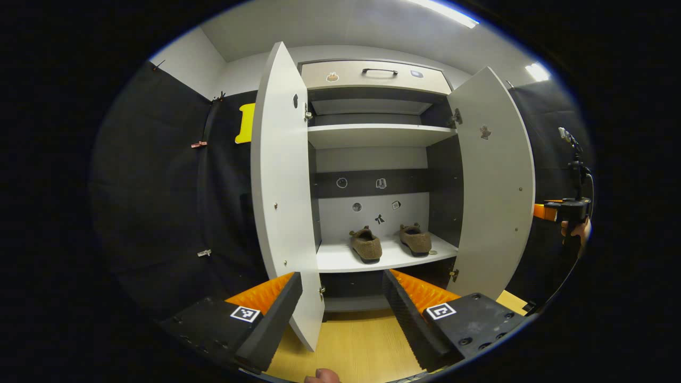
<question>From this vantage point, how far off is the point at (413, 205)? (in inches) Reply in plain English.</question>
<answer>The distance from the camera to the point at (413, 205) is 28 in.</answer>
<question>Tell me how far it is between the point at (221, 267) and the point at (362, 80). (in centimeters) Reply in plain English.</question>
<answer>Measured in 3D, the distance from the point at (221, 267) to the point at (362, 80) is 125 cm.</answer>
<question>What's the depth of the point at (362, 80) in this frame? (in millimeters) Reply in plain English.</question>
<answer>Measured from the camera, the point at (362, 80) is 410 mm away.</answer>
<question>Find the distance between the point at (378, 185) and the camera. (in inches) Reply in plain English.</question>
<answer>The camera sees the point at (378, 185) at a depth of 28 in.</answer>
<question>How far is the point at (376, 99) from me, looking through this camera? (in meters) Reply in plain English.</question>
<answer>The z-distance from the camera to the point at (376, 99) is 0.52 m.</answer>
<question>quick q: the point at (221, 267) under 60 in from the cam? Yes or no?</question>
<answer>Yes.</answer>
